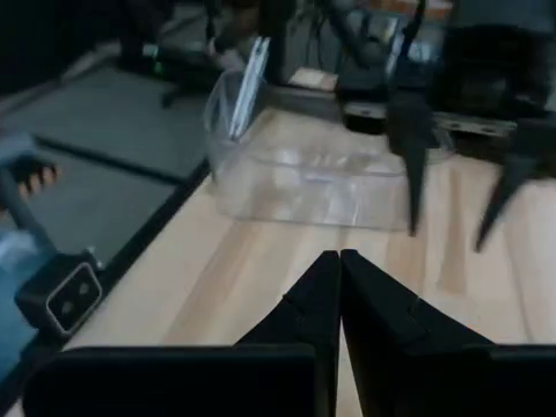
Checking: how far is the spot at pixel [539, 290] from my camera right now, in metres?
0.371 metres
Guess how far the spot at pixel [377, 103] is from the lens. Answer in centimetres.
24.0 centimetres
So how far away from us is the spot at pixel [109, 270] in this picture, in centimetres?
35.8 centimetres
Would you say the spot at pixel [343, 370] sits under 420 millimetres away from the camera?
Yes
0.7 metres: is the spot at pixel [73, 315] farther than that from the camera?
No
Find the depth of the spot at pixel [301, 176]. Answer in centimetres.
36.6 centimetres
